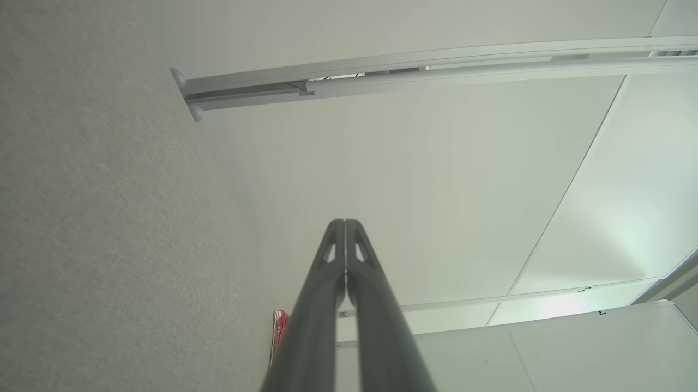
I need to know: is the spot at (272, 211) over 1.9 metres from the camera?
no
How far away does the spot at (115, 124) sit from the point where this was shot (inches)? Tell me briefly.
The spot at (115, 124) lies at roughly 7.7 inches from the camera.
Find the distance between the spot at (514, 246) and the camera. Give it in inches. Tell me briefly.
In camera coordinates, the spot at (514, 246) has a depth of 39.1 inches.
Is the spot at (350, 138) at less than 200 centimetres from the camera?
yes
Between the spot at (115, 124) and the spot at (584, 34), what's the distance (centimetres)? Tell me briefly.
Straight-line distance, the spot at (115, 124) to the spot at (584, 34): 81.7 centimetres.
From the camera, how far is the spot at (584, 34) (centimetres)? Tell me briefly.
The z-distance from the camera to the spot at (584, 34) is 53.7 centimetres.
